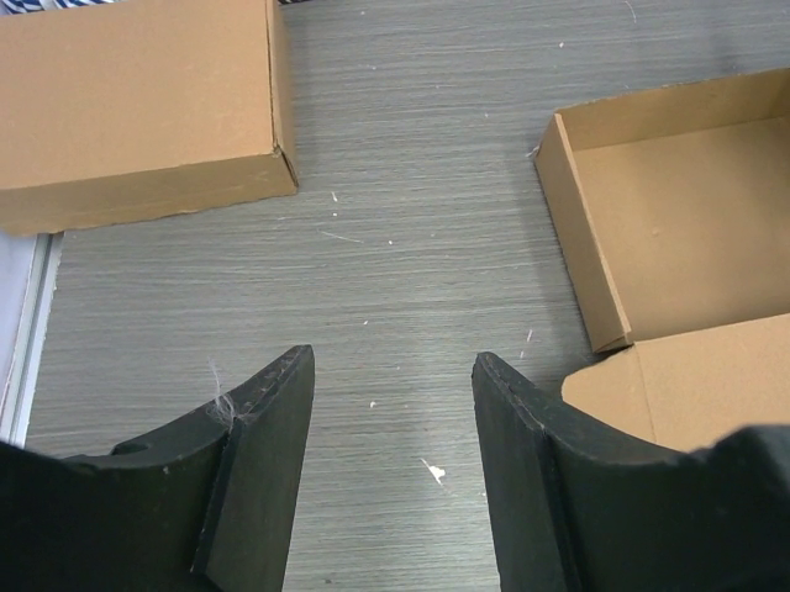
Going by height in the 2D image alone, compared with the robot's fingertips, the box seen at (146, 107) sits higher.
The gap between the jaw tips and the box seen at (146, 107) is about 35.7 cm.
